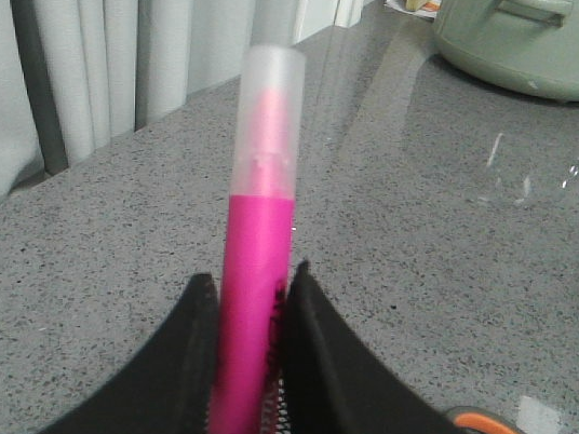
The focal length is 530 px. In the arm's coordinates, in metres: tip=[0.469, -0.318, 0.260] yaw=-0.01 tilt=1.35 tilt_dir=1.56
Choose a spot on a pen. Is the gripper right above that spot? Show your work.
Pen: pixel (268, 123)
Going straight down, the gripper lands at: (251, 312)
Offset right in the image ~ 0.002 m
Offset up in the image ~ 0.022 m
Image right, in the arm's axes = (cos(yaw), sin(yaw)) = (cos(-0.01), sin(-0.01)) = (1.000, -0.010)
Image up, in the arm's axes = (-sin(yaw), cos(yaw)) = (0.010, 1.000)
Move = offset right * image right + offset up * image up = 0.002 * (1.000, -0.010) + 0.022 * (0.010, 1.000) = (0.002, 0.022) m
Goal = tip + move = (0.469, -0.318) + (0.002, 0.022) = (0.471, -0.296) m
Length of the move = sqrt(0.002**2 + 0.022**2) = 0.022 m
Lined up (within 0.02 m)? 0.022 >= 0.02, so no
